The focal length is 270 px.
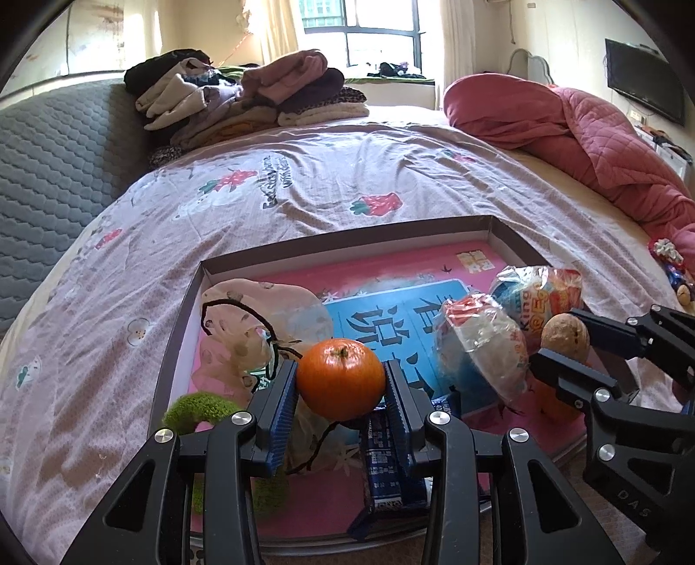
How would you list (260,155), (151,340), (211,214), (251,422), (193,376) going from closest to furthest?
(251,422) → (193,376) → (151,340) → (211,214) → (260,155)

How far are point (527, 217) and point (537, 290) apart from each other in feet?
0.750

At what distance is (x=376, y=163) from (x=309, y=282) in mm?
317

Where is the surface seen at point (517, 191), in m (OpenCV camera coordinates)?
(0.292, -0.178, 0.352)

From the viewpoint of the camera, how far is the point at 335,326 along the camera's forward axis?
19.2 centimetres

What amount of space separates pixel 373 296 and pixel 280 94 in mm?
1013

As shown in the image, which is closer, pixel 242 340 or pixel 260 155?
pixel 242 340

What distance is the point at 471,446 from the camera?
6.1 centimetres

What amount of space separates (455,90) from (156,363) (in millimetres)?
934

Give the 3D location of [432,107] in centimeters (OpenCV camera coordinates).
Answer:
(95.6, -204.3, 222.3)

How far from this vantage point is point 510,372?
107mm

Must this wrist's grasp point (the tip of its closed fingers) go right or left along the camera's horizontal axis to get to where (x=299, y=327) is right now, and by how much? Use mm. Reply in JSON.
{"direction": "left", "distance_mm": 21}

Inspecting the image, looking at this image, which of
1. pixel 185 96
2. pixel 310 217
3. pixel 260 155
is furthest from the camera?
pixel 185 96

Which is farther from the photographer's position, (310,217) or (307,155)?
(307,155)

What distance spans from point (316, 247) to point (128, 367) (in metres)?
0.204

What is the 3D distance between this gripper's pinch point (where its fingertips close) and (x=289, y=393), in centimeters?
4.0

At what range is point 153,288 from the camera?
0.236 m

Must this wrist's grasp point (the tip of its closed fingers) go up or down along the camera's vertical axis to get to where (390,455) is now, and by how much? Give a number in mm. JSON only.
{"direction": "down", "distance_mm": 31}

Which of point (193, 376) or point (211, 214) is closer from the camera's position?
point (193, 376)

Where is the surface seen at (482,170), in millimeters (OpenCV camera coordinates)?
(260, -238, 411)

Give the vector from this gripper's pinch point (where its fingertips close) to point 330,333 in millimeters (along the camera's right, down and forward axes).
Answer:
(-7, -16, 12)

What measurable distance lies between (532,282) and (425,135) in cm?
59.9

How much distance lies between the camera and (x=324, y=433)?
0.124 m

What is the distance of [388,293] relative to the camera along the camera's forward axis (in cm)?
21.2

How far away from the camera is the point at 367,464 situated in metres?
0.095

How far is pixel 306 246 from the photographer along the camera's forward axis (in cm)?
23.8

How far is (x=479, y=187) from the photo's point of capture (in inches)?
14.00
